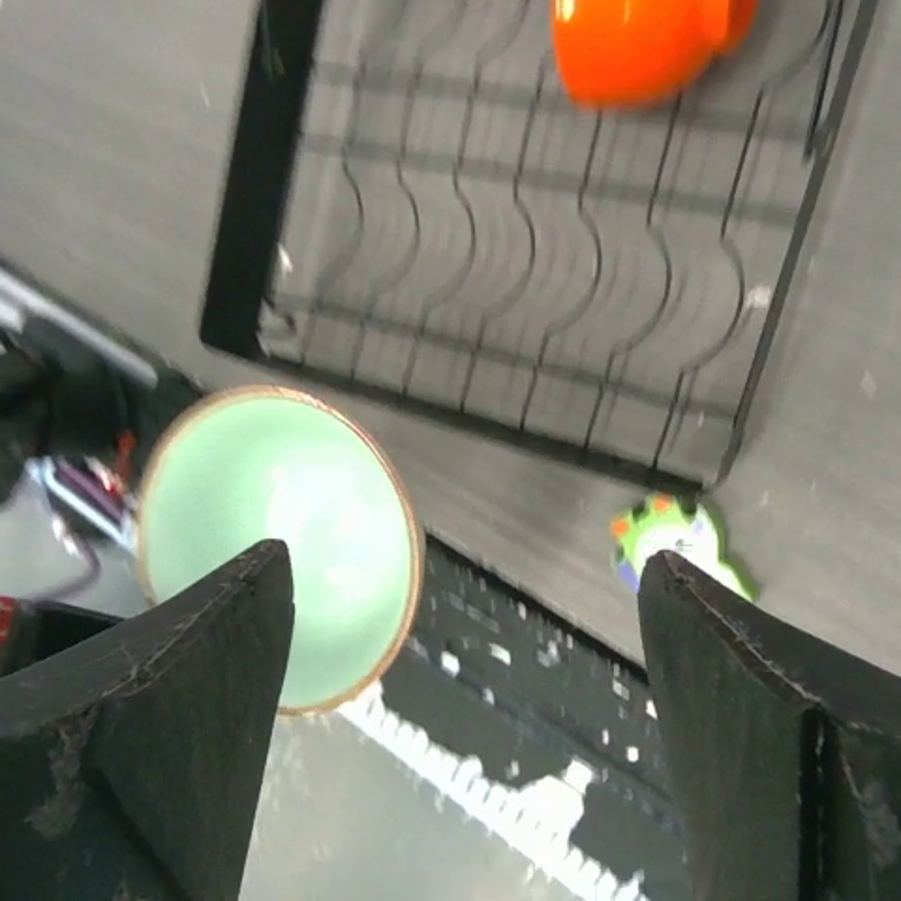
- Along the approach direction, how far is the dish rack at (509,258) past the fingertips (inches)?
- 11.1in
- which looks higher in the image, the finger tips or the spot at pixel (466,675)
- the finger tips
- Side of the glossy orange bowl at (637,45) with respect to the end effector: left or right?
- right
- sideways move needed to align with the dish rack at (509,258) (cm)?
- right: 2.0cm
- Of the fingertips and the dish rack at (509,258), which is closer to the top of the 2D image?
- the dish rack at (509,258)
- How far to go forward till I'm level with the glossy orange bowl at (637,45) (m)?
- 0.242m
